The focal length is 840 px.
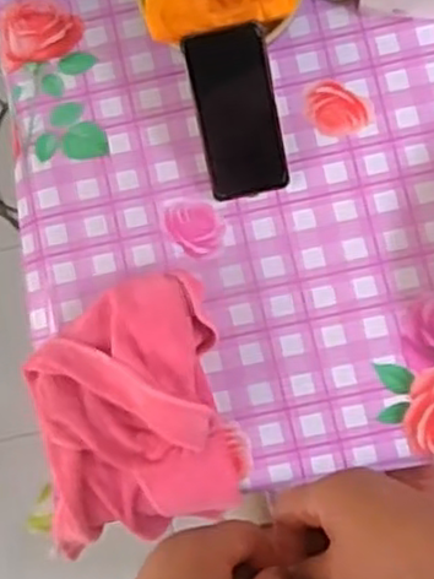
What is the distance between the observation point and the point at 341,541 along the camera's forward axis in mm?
461

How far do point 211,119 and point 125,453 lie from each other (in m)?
0.312

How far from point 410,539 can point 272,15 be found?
1.554ft

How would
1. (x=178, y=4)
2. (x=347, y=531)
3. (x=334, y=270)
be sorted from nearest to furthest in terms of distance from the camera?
(x=347, y=531) < (x=178, y=4) < (x=334, y=270)

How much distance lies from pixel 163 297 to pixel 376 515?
356mm

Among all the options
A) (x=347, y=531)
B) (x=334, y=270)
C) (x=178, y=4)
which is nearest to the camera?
(x=347, y=531)

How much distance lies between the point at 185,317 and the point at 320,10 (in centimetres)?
33.4

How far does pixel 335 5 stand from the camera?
0.817 metres

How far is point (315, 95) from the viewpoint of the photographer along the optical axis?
81.1 cm

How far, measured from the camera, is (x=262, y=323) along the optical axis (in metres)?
0.801

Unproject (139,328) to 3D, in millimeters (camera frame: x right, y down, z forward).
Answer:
(-70, 34, 760)

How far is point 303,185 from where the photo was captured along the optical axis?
81.0cm

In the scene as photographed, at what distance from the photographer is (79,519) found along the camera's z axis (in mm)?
793

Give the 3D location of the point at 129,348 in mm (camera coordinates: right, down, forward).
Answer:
(-79, 53, 757)

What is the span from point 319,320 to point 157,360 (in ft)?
0.527

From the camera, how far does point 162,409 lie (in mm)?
756

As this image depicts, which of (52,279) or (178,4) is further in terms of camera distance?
(52,279)

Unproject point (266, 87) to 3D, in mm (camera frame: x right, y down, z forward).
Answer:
(46, -185, 757)

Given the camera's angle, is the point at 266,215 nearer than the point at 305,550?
No

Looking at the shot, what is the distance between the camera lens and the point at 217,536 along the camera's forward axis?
484 mm

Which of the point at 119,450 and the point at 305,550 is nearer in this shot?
the point at 305,550

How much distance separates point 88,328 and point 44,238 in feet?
0.357

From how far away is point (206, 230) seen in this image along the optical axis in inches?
31.83
